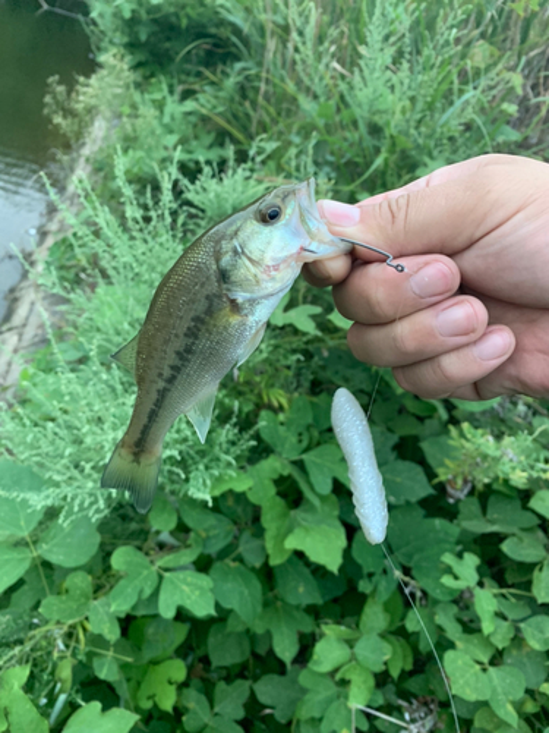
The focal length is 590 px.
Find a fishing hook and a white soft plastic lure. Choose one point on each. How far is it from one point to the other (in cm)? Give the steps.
Fishing hook: pixel (379, 252), depth: about 22.2 cm
White soft plastic lure: pixel (360, 465), depth: about 22.0 cm
Gap in the image plane: about 8.0 cm
Depth gap = 22.2 - 22.0 = 0.2 cm
Distance = sqrt(gap in the image plane^2 + depth gap^2) = sqrt(8.0^2 + 0.2^2) = 8.0 cm
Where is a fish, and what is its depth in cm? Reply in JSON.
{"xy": [210, 323], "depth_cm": 20.4}
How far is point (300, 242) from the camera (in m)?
0.20
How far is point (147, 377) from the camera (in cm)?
21.1
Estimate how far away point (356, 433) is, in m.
0.23
